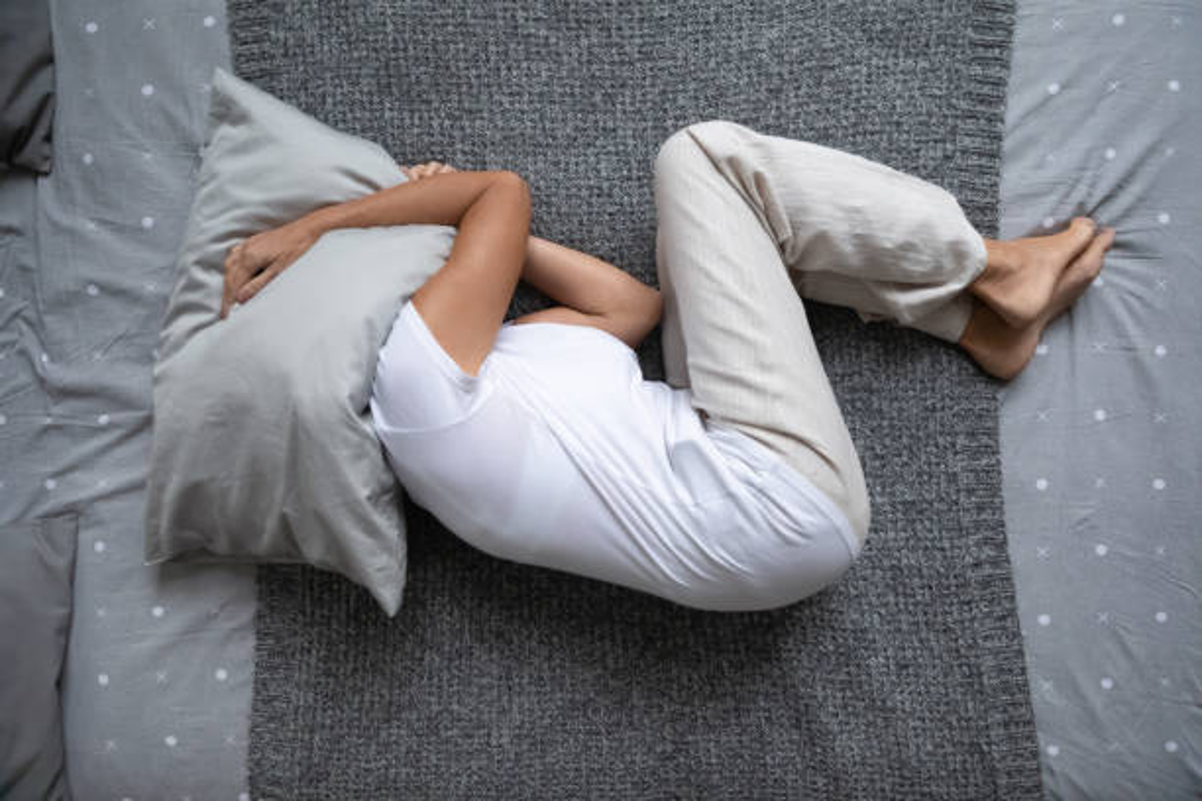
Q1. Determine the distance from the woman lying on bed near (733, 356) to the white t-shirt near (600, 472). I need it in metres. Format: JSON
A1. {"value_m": 0.22}

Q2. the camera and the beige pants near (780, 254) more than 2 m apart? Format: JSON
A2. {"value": false}

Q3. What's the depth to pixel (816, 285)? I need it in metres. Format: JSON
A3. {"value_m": 1.32}

